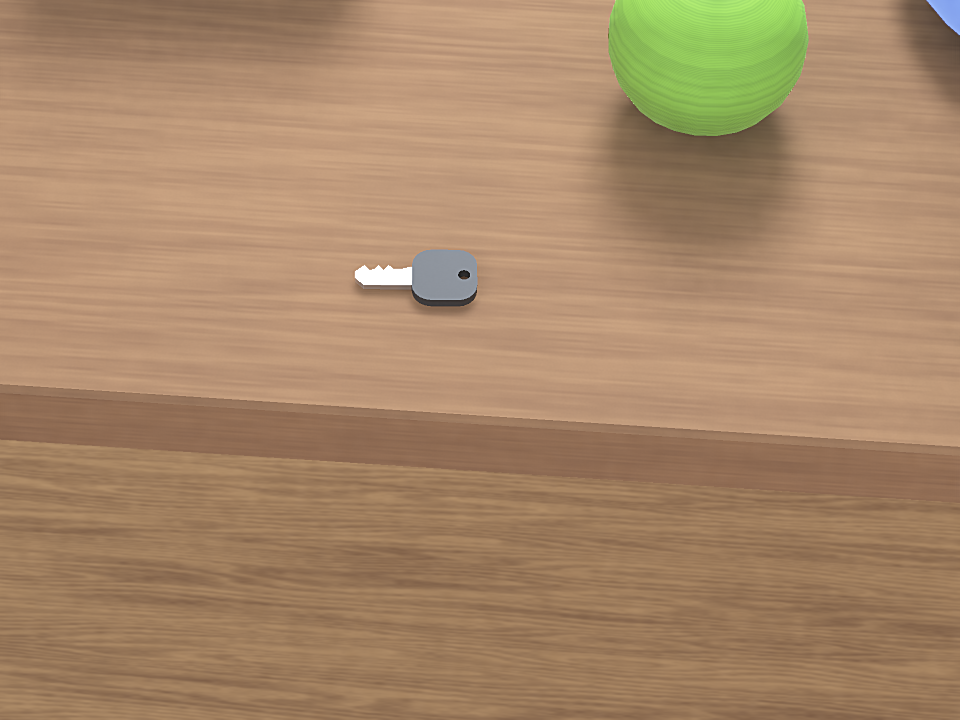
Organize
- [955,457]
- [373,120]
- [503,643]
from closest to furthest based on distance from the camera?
1. [955,457]
2. [373,120]
3. [503,643]

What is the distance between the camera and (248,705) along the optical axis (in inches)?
59.55

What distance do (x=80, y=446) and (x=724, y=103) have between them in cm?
101.2

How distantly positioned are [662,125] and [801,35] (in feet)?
0.184

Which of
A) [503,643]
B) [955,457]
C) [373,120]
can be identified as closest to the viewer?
[955,457]

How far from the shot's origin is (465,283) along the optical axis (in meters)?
0.709

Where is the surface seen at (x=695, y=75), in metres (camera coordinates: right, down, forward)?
(0.071, -0.094, 0.713)

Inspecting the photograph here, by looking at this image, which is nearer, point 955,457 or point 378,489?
point 955,457

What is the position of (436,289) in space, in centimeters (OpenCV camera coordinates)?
(-1.4, -2.3, 70.7)

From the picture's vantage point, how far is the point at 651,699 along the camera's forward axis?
1523 millimetres

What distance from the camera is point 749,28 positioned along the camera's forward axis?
71.0cm

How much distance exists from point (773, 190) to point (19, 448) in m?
1.013

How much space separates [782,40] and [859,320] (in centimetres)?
9.6

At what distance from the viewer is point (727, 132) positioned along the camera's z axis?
739mm

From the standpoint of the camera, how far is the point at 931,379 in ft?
2.277

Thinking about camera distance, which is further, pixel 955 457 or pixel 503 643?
pixel 503 643

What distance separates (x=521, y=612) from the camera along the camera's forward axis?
1.563 meters

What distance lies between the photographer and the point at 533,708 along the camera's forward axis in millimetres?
1516

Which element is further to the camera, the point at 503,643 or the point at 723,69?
the point at 503,643

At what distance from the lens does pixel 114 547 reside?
158.9cm

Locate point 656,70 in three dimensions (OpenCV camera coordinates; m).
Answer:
(0.058, -0.096, 0.718)

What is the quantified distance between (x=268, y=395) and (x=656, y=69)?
0.553 ft

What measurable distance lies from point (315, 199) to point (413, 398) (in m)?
0.090
